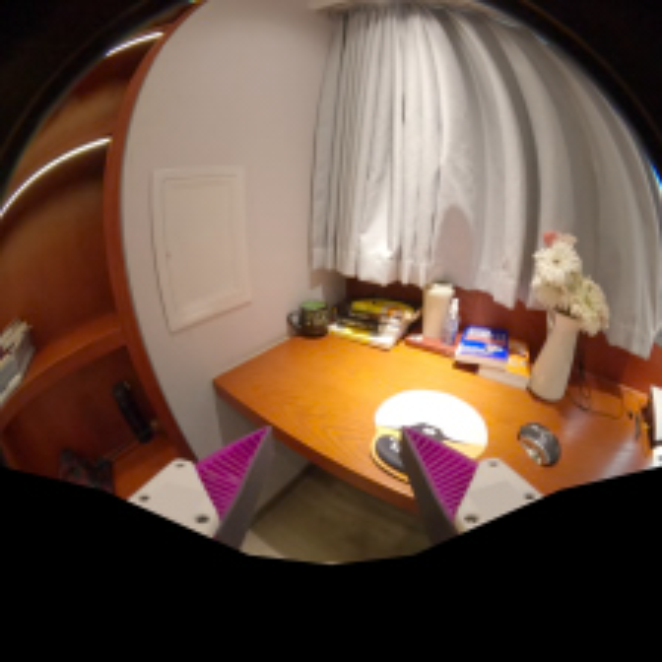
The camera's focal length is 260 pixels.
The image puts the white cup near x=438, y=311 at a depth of 69.2 cm.
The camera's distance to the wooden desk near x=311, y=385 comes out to 58.9 cm.
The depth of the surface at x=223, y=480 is 8.9 cm.
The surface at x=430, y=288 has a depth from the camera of 68.0 cm.
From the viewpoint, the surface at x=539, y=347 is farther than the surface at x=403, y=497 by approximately 30.2 cm.
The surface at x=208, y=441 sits 63.8 cm from the camera.
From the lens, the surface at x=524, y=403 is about 46.4 cm away.
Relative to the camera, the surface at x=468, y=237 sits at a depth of 59.5 cm.
